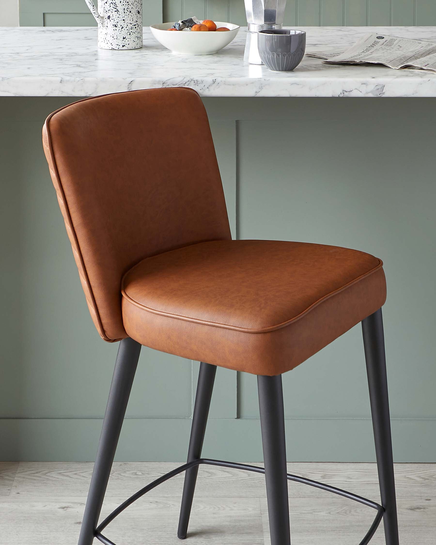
**Now find how far the white ceramic bowl seen at x=194, y=39 is from the tan faux leather backrest seen at x=132, y=186.**
0.65 meters or so.

**For this image, determine the depth of the white ceramic bowl seen at x=194, y=39.**
Roughly 2.37 meters.

**I'd like to know which is nearer the camera: the grey ceramic coffee cup seen at x=281, y=48 or the tan faux leather seat cushion seen at x=251, y=301.**
The tan faux leather seat cushion.

